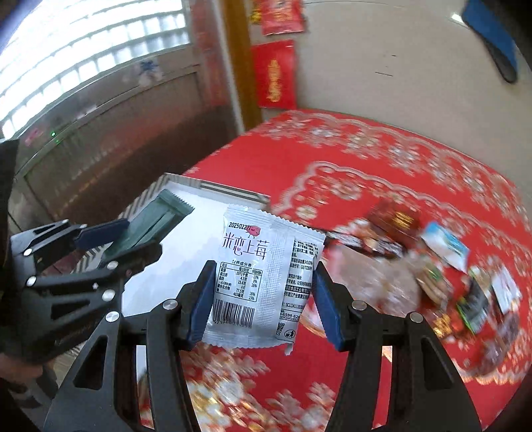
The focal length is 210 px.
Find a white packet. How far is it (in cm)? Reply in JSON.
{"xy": [257, 243], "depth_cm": 10.9}
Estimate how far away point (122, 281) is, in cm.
9.9
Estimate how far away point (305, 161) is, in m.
0.38
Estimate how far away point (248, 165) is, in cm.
38.9
